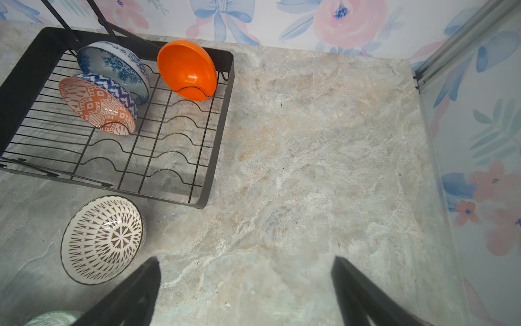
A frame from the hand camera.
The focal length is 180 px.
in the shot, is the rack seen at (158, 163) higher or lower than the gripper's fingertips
higher
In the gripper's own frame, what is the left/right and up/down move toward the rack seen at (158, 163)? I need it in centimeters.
left: 16.9cm; down: 7.5cm
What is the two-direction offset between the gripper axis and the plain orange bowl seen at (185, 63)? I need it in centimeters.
left: 11.3cm; up: 8.9cm
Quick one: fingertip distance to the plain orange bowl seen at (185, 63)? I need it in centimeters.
36.1cm
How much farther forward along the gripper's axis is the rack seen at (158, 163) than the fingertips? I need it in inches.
10.2in
